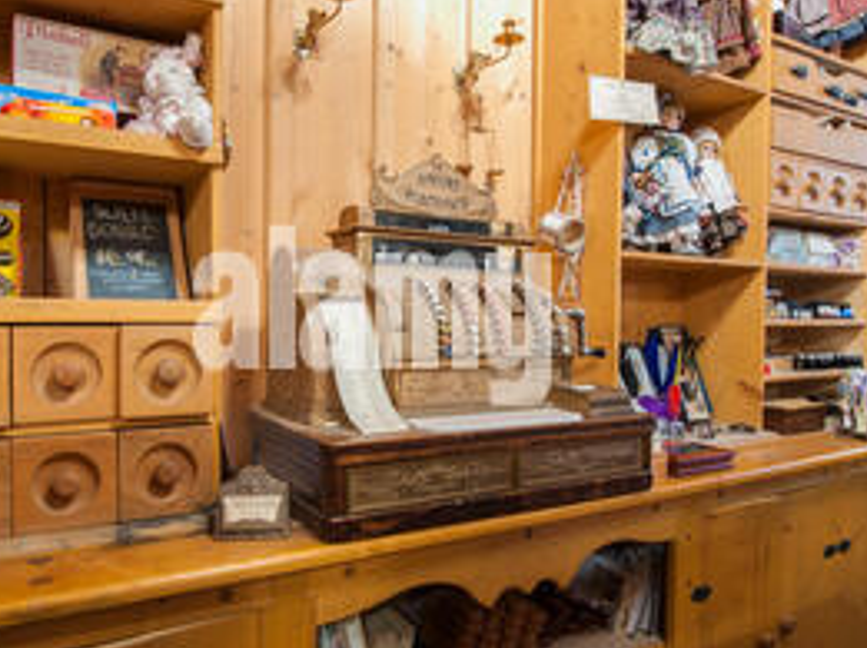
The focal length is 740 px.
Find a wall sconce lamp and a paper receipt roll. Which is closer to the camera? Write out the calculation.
Wall sconce lamp: at (480, 68), depth ≈ 168.6 cm
Paper receipt roll: at (360, 367), depth ≈ 123.2 cm
Depths: 123.2 < 168.6
Closer to the camera: paper receipt roll
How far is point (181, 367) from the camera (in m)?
1.175
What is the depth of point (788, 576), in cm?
162.4
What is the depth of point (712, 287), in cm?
201.2
